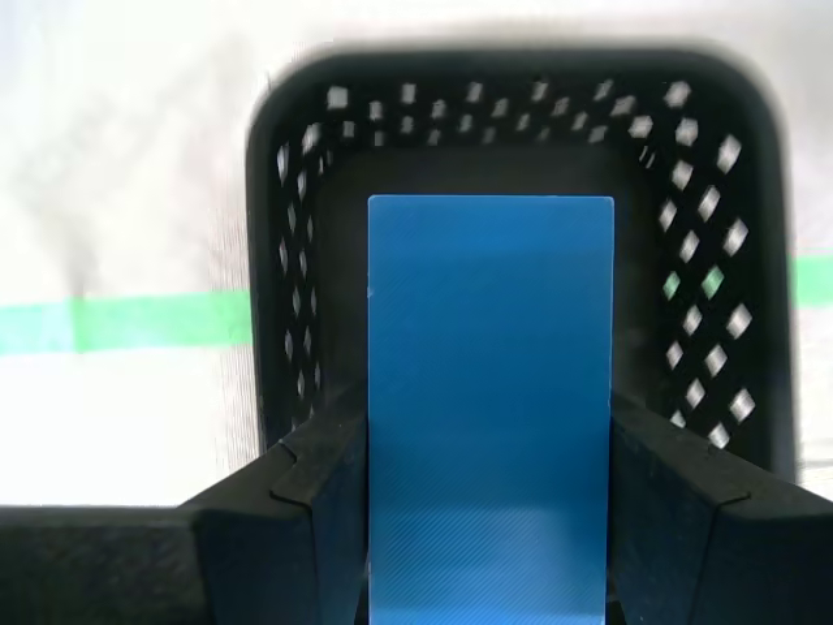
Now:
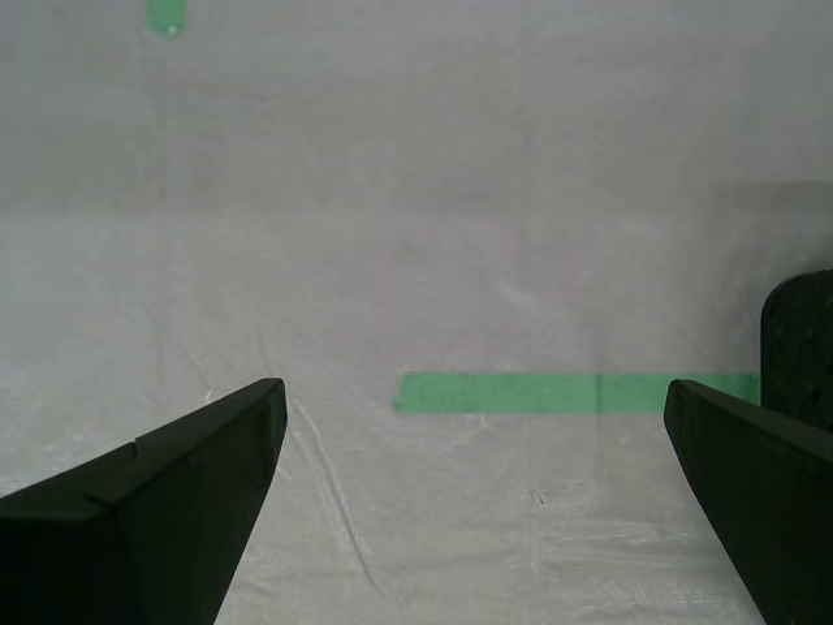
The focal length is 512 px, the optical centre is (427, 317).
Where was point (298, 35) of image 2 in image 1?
out of view
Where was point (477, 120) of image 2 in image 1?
out of view
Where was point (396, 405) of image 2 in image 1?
out of view
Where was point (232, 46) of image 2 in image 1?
out of view
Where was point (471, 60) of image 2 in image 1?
out of view
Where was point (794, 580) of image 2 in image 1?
on the gripper
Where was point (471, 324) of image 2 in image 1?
out of view
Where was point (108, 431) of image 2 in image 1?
out of view
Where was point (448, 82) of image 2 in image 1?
out of view
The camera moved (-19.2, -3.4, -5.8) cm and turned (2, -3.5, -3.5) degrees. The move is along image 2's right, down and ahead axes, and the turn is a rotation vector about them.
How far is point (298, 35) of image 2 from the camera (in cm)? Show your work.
In image 1: out of view, so can't triangulate
Estimated depth ≈ 24.3 cm
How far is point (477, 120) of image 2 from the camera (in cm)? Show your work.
In image 1: out of view, so can't triangulate
Estimated depth ≈ 24.3 cm
